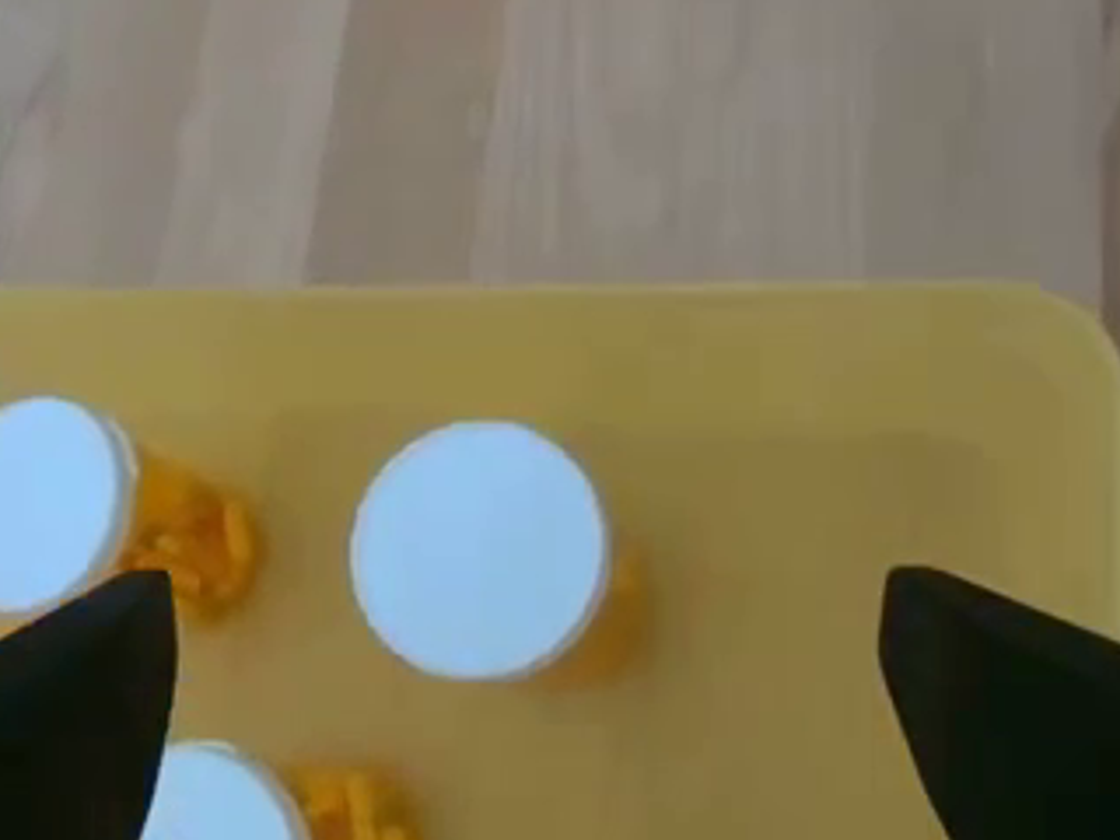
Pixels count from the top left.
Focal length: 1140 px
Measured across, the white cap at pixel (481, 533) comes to 0.045m.
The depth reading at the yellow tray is 0.242m.
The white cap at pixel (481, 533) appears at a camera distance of 0.192m.
